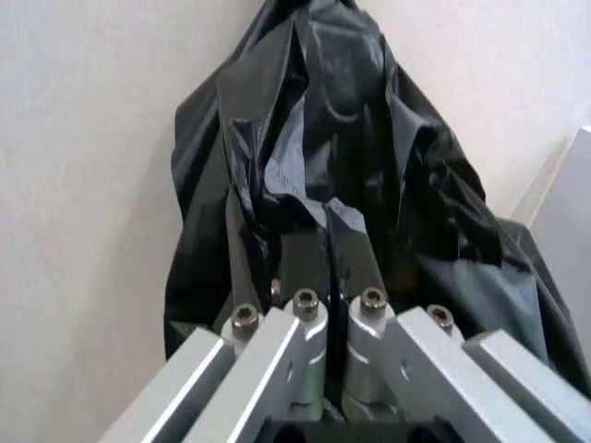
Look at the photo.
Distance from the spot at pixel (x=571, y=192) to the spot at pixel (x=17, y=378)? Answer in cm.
~89.6 cm

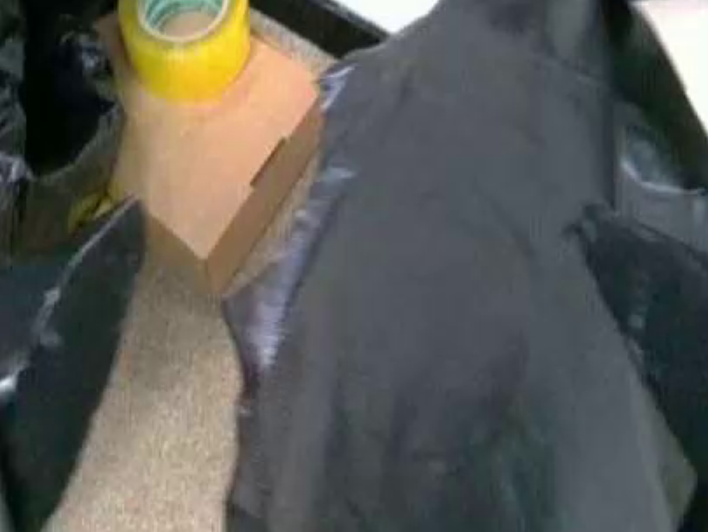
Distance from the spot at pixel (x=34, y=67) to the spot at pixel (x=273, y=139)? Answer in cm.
~20.4 cm

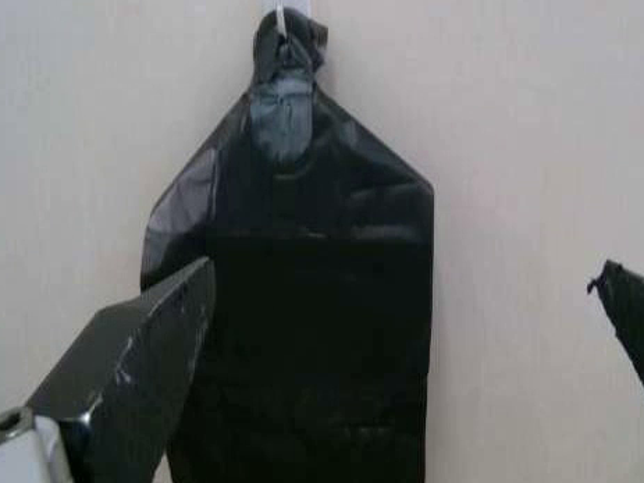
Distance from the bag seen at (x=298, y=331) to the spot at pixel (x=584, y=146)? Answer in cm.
~32.7 cm

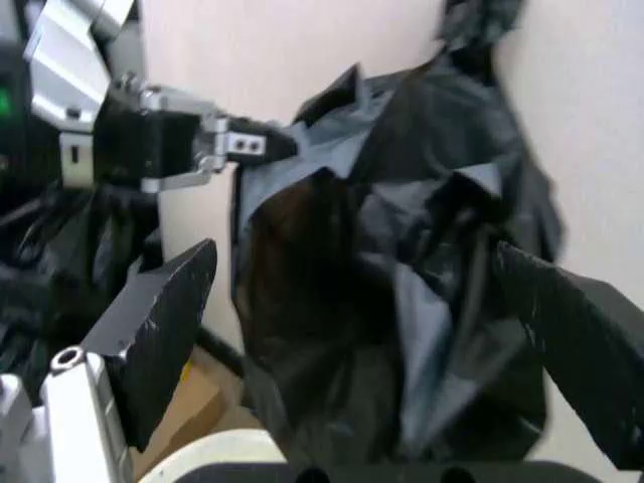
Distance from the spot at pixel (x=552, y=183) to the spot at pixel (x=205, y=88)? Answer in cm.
~51.9 cm

